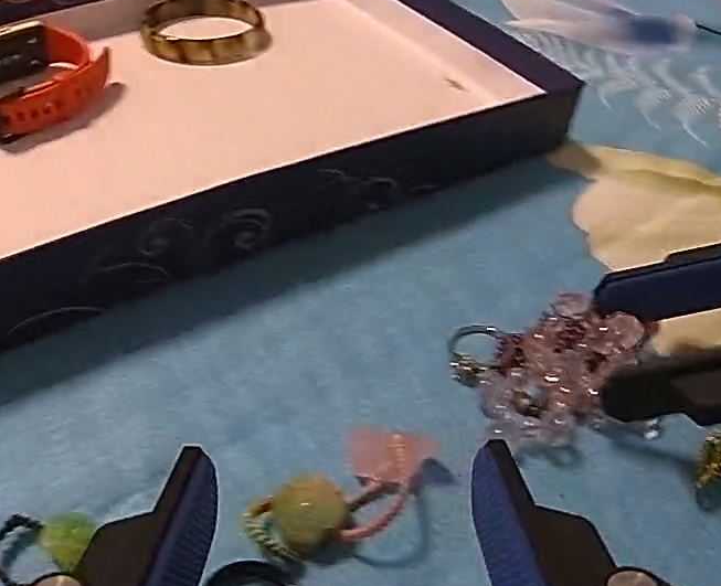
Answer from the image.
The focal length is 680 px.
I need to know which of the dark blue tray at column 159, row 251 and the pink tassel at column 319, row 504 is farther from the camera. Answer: The dark blue tray is the farther one.
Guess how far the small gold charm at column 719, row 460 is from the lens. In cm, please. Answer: About 16.8 centimetres.
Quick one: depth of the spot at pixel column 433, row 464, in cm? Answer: Approximately 16.5 centimetres.
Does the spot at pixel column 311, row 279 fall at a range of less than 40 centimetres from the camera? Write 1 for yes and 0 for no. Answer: 1
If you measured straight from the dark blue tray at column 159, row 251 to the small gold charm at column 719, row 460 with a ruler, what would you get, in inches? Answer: The distance is about 6.6 inches.
